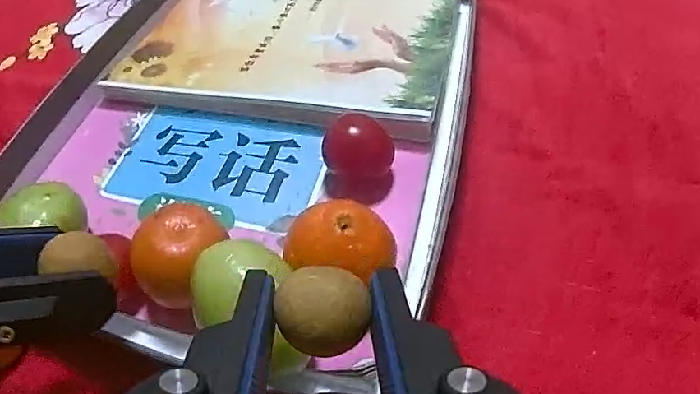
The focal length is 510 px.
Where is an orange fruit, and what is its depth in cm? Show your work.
Location: (346, 234)
Edges: (289, 228), (396, 248)
Apparent size = sqrt((396 - 289)^2 + (248 - 228)^2) = 109 px
True size ≈ 3.8 cm
Depth = focal length * true size / apparent size = 510 * 3.8 / 109 = 17.8 cm
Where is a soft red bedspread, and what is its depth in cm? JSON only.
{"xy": [670, 234], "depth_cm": 18.2}
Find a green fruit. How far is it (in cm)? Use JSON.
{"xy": [49, 201], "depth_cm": 20.0}
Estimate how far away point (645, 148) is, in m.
0.21
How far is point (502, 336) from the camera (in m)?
0.17
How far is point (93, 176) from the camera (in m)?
0.26
